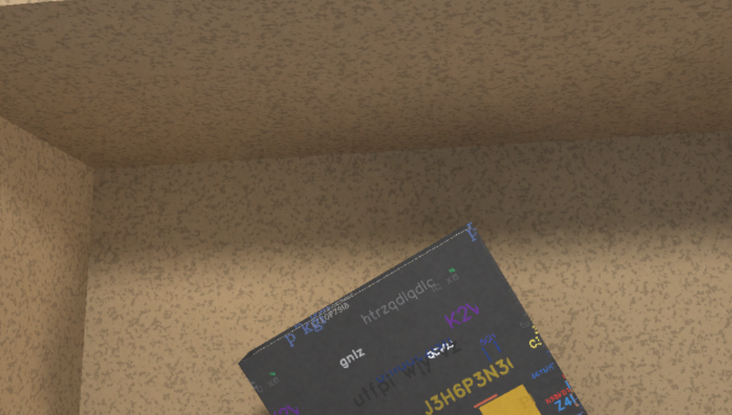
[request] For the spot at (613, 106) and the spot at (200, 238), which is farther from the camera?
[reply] Of the spot at (613, 106) and the spot at (200, 238), the one sitting further away is the spot at (200, 238).
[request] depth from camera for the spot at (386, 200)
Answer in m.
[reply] By my estimate, the spot at (386, 200) is 0.490 m from the camera.
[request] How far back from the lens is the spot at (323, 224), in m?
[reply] From where the picture was taken, the spot at (323, 224) is about 0.493 m away.
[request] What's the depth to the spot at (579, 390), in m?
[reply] From the viewpoint of this photo, the spot at (579, 390) is 0.446 m away.
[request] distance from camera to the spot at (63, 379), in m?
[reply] By my estimate, the spot at (63, 379) is 0.472 m from the camera.
